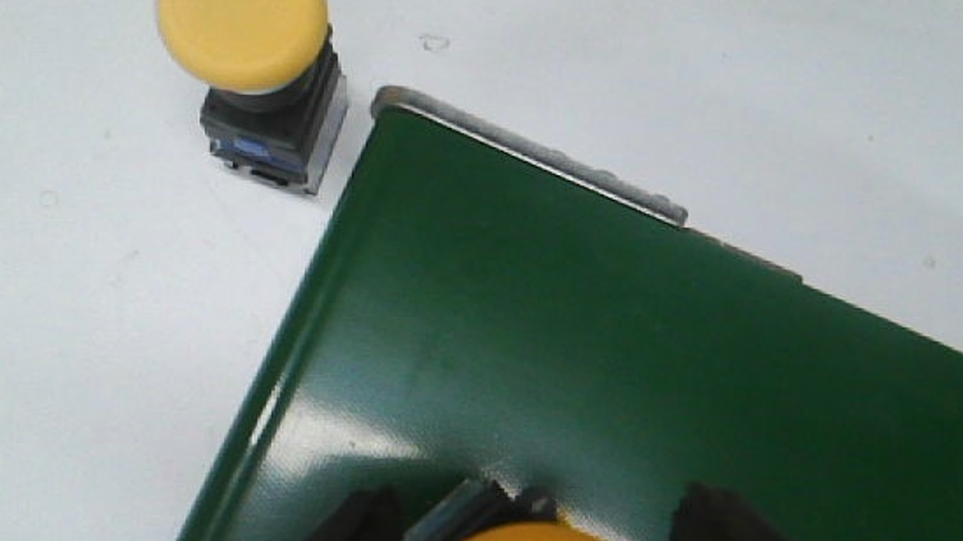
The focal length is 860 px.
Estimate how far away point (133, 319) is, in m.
0.256
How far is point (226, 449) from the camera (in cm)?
19.3
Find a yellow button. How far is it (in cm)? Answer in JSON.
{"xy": [244, 28], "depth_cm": 19.8}
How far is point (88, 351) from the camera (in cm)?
25.3
